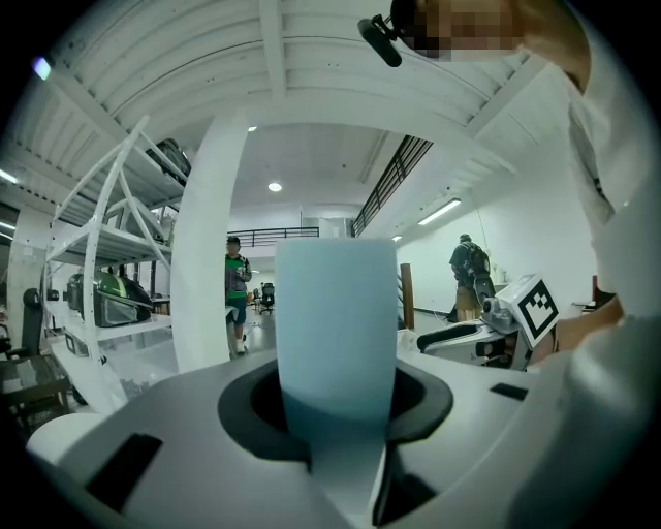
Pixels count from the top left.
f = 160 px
Could you estimate how far pixel 284,373 is from the camera in centimeters? Use a full sentence.

The depth of pixel 284,373 is 8 centimeters.

Report the depth value at pixel 321,176. Give it in centimeters. Use a full sentence.

The photo places pixel 321,176 at a depth of 623 centimeters.

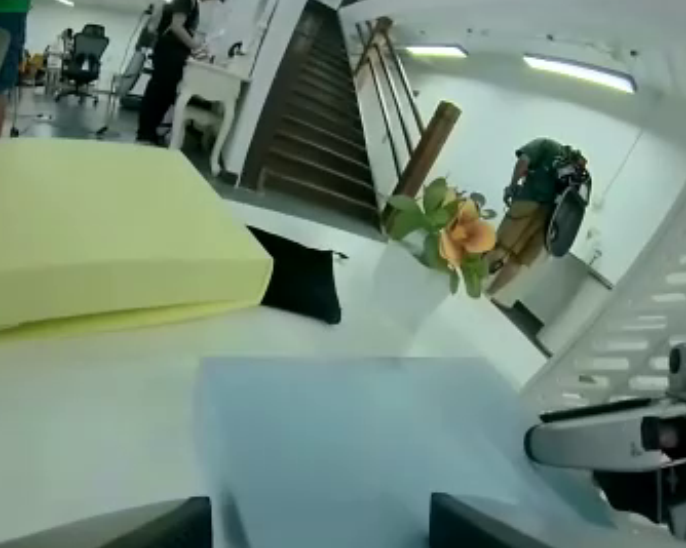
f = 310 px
Could you estimate how far pixel 237,325 is from the camera in centimeters? Use a full sentence.

The depth of pixel 237,325 is 21 centimeters.

Report the depth value at pixel 389,214. Give it in centimeters. Use a full sentence.

The photo places pixel 389,214 at a depth of 296 centimeters.

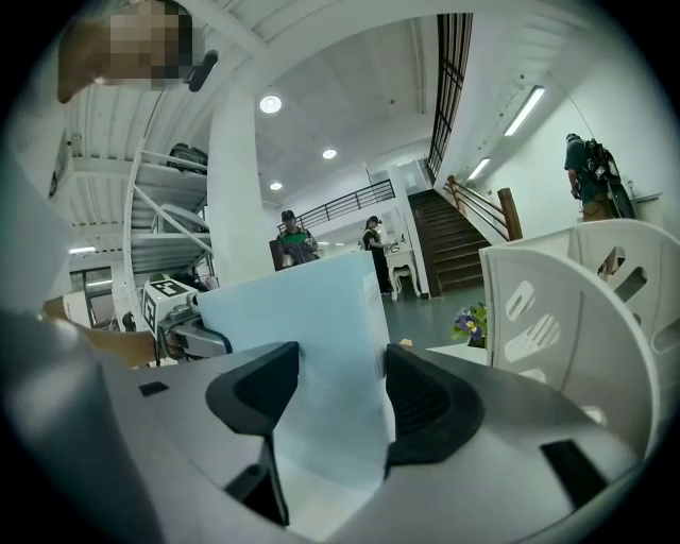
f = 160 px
Could you estimate how far pixel 383,172 is from the camera in centimeters? Use a full sentence.

The depth of pixel 383,172 is 604 centimeters.

Report the depth value at pixel 444,313. Give it in centimeters. Use a full sentence.

The photo places pixel 444,313 at a depth of 158 centimeters.

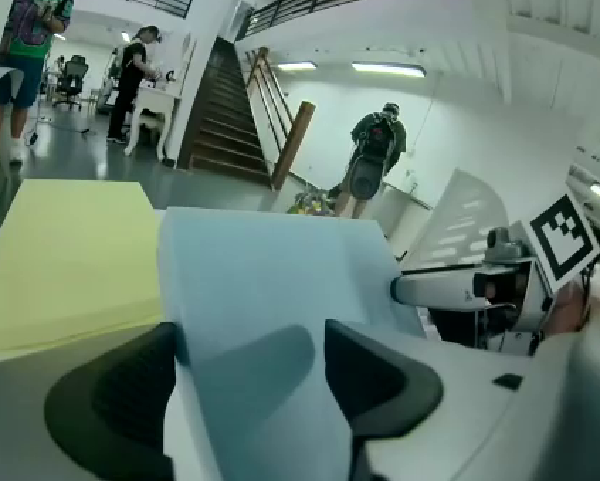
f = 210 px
Could you estimate how far pixel 301,21 is from the camera in centimeters? Use a full sentence.

The depth of pixel 301,21 is 261 centimeters.

Report the depth value at pixel 87,132. Give it in centimeters. Use a full sentence.

The photo places pixel 87,132 at a depth of 171 centimeters.

